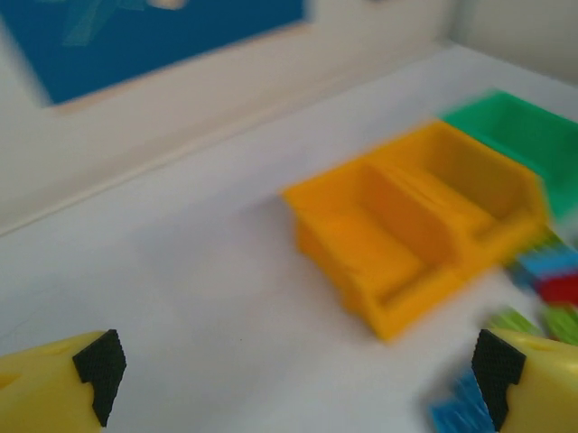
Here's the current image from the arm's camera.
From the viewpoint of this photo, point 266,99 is 62.9 cm away.
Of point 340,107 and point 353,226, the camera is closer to point 353,226.
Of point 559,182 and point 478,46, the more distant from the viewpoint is point 478,46.
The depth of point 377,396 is 31.0 cm.
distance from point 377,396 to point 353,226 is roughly 19.4 cm
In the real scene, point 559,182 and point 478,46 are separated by 46.6 cm, point to point.
